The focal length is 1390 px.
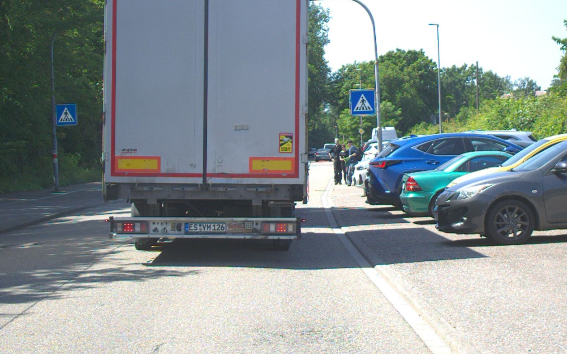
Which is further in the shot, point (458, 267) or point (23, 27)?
point (23, 27)

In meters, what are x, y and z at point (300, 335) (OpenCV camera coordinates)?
(0.14, 1.28, 11.32)

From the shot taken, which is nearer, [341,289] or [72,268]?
[341,289]

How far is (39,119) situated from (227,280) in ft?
130

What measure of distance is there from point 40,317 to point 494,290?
4616 millimetres

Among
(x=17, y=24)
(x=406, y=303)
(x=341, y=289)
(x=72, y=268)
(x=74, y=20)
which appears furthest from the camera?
(x=74, y=20)

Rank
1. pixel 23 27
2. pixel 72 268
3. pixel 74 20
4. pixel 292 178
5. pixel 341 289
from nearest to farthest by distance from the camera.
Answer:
pixel 341 289, pixel 292 178, pixel 72 268, pixel 23 27, pixel 74 20

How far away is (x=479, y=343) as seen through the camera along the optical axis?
10.5 m

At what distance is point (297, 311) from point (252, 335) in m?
1.72

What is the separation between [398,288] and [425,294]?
0.84 m

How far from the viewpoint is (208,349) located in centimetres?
1064

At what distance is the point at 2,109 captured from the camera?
46960mm

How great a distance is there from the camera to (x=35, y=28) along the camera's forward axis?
46.2 meters

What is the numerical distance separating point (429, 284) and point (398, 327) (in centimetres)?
350

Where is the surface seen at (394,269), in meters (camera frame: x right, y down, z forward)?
(1.38, 1.15, 17.36)

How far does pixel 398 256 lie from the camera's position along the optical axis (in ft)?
64.6

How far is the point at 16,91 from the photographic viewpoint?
154 ft

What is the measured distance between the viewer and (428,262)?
18257 mm

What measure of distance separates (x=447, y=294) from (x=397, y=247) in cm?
719

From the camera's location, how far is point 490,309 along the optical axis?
1257 cm

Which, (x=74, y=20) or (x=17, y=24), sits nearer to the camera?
(x=17, y=24)

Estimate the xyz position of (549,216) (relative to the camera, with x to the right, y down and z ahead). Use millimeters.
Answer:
(3602, 528, 18865)

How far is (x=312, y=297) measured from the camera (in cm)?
1438
